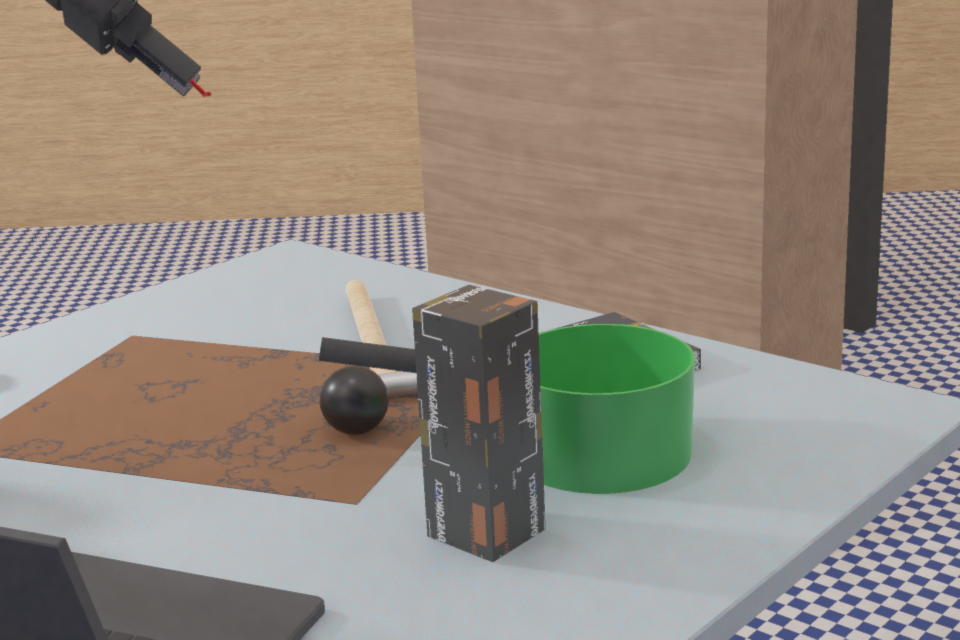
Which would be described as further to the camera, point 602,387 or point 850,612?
point 850,612

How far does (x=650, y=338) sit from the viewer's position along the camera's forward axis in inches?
53.71

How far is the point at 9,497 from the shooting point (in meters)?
1.307

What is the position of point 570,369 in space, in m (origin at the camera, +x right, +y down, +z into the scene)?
(0.087, 0.048, 1.391)

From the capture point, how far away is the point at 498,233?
9.182ft

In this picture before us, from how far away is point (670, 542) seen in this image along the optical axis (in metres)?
1.175

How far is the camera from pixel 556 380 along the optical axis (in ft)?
4.556

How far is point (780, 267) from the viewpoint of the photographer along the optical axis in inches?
97.29

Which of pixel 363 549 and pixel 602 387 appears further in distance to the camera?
pixel 602 387

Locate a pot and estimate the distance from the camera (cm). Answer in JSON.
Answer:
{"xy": [593, 424], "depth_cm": 123.5}

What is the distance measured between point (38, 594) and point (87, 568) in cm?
34.2

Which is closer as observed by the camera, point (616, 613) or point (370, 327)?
point (616, 613)

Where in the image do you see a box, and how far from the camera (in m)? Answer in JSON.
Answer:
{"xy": [480, 419], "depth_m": 1.117}

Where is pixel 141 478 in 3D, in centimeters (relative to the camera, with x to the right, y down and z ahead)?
(-31.1, 14.6, 133.1)

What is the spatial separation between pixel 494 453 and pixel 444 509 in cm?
8.0

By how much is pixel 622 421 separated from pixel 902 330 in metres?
2.659

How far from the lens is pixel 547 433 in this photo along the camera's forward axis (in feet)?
4.124

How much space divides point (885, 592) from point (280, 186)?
9.574ft

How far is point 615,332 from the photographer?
1379 mm
